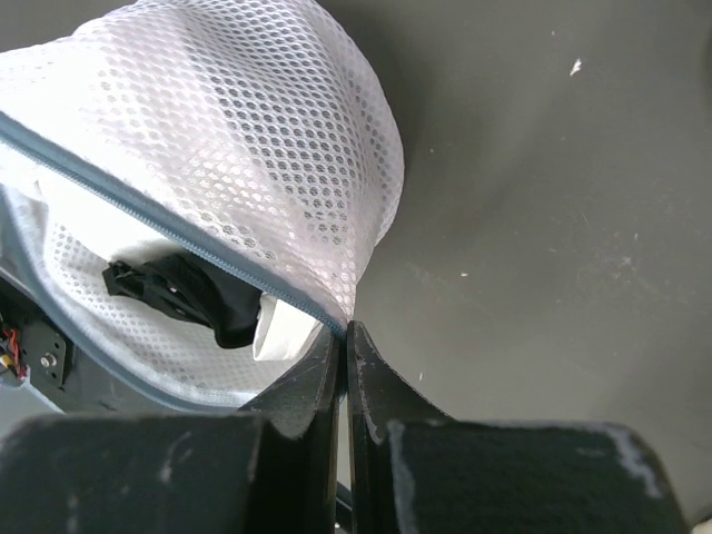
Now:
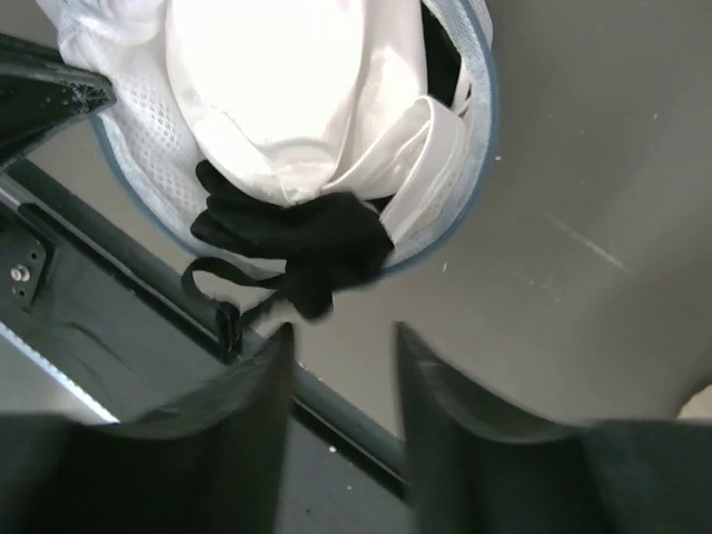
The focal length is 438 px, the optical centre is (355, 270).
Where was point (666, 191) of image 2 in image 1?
[655, 316]
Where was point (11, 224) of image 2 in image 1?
[35, 318]
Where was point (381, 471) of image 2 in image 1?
out of view
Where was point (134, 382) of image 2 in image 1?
hidden
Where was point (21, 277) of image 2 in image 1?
[49, 363]
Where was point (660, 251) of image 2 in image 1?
[651, 377]
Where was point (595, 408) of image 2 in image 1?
hidden
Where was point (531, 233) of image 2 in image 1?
[506, 350]
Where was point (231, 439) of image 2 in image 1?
on the gripper
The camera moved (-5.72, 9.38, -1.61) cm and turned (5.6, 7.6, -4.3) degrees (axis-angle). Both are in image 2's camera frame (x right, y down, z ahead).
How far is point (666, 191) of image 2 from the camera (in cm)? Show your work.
Same point in image 1: (655, 316)
Lens distortion: small
Corrected for the turn = (655, 316) rotated by (-5.6, -7.6, 4.3) degrees = (575, 374)
Disparity in y = 374 - 191 = 183 px
Pixels from centre = 374 - 270 = 104 px
Depth = (focal length × move down - pixels from centre × move ahead) / disparity = (438 × 9.38 - 104 × (-1.61)) / 183 = (4108.44 - (-167.44)) / 183 = 4275.88 / 183 = 23.4 cm
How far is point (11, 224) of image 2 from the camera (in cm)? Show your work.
Same point in image 1: (35, 318)
Lens distortion: small
Corrected for the turn = (35, 318) rotated by (-5.6, -7.6, 4.3) degrees = (-75, 340)
Disparity in y = 340 - 224 = 116 px
Pixels from centre = 340 - 270 = 70 px
Depth = (focal length × move down - pixels from centre × move ahead) / disparity = (438 × 9.38 - 70 × (-1.61)) / 116 = (4108.44 - (-112.7)) / 116 = 4221.14 / 116 = 36.4 cm
